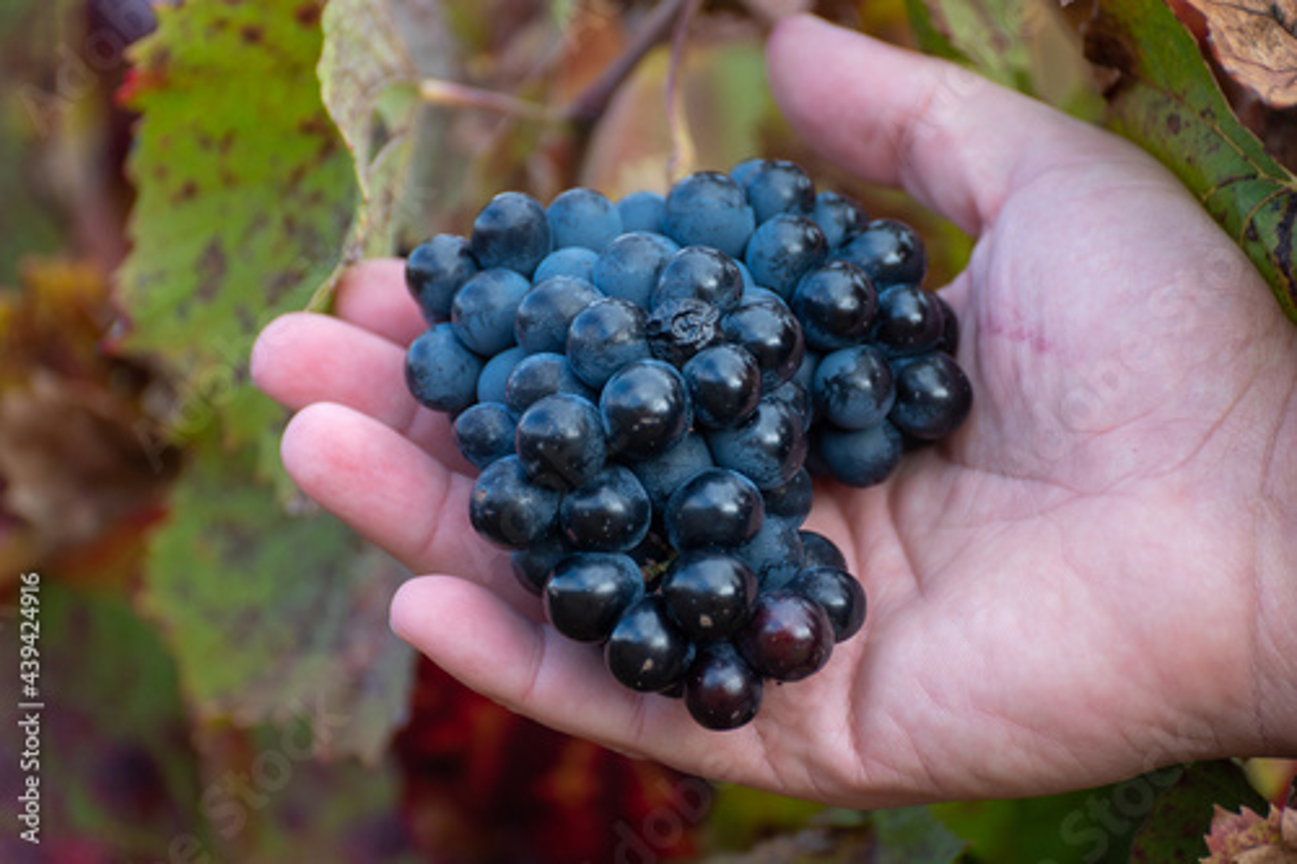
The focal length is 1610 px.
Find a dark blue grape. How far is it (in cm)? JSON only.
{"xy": [647, 647], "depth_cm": 26.0}
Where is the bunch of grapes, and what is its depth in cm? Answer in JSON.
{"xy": [686, 413], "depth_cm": 26.7}
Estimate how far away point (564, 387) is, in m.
0.274
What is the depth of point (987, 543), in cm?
29.8
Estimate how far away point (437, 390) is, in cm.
29.3
